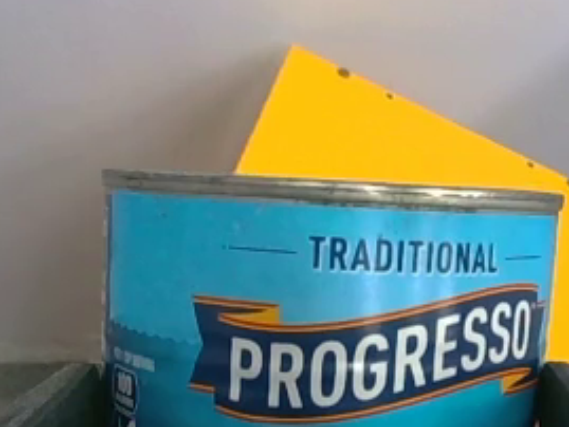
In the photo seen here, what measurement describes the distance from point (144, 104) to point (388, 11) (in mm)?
169

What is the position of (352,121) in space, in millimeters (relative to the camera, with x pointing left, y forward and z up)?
(-41, 499, 55)

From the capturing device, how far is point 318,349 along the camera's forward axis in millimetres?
101

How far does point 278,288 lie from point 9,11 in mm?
424

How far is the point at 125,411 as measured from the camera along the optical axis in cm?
11.5

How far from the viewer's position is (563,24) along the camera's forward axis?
59.3cm

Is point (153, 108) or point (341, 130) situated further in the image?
point (153, 108)

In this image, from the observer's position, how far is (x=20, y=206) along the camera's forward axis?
585 millimetres

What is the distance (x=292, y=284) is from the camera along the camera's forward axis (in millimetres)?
101

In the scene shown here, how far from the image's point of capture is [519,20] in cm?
57.8

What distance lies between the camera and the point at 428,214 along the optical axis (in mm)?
104

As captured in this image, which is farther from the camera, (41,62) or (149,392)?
(41,62)

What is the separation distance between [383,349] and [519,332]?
0.024 m

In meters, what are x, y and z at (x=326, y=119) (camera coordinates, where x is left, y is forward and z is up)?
(-0.026, 0.491, 0.055)

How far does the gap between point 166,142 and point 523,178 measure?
242 millimetres

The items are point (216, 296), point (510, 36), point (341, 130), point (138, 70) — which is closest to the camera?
point (216, 296)

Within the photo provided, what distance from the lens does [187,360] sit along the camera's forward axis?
10.5 cm

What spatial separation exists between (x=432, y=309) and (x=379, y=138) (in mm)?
400

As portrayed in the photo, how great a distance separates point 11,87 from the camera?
514mm

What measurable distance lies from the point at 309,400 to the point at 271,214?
0.077 feet

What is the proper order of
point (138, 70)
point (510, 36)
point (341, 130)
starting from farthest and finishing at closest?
point (510, 36) > point (138, 70) > point (341, 130)

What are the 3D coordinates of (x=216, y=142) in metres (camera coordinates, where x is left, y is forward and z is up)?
(0.047, 0.588, 0.049)

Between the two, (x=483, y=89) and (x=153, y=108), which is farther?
(x=483, y=89)
